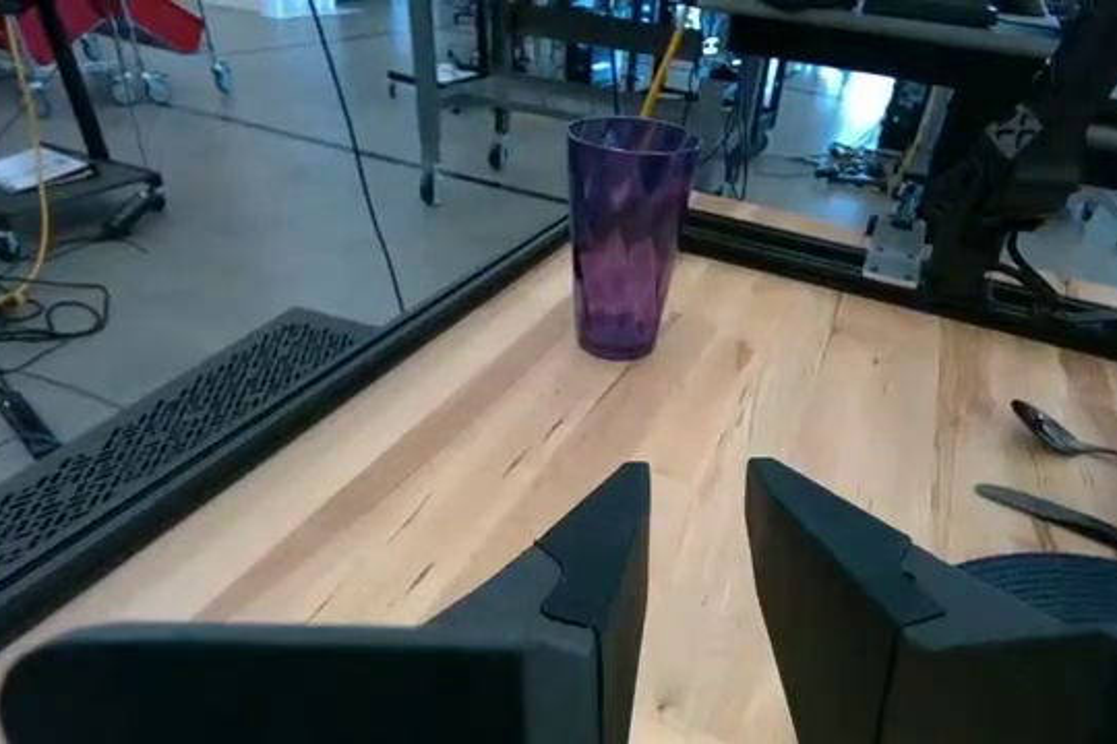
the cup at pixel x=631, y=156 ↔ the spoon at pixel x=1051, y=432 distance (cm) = 34
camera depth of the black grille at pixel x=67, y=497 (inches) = 25
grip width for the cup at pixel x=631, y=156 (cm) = 7
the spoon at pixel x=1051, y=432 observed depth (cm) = 46
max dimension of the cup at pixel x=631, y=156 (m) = 0.17
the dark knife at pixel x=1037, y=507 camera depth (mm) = 410
